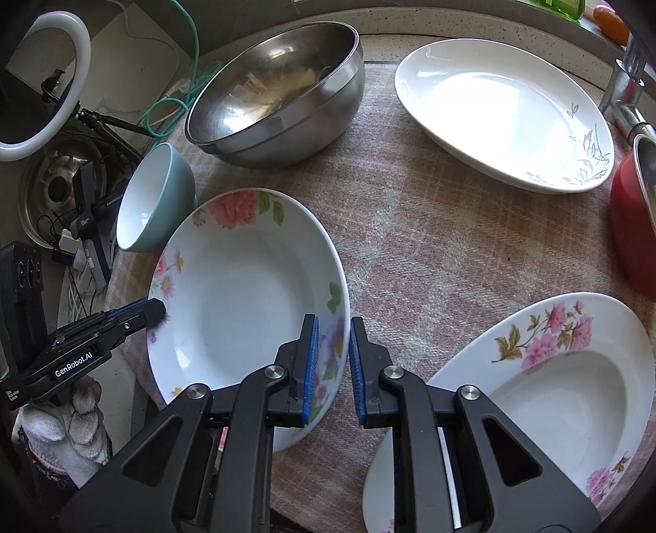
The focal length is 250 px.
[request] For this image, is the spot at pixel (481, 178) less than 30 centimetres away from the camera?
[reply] Yes
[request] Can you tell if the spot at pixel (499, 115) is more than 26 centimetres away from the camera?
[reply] No
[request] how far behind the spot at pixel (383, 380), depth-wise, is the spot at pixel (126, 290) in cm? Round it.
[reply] 18 centimetres
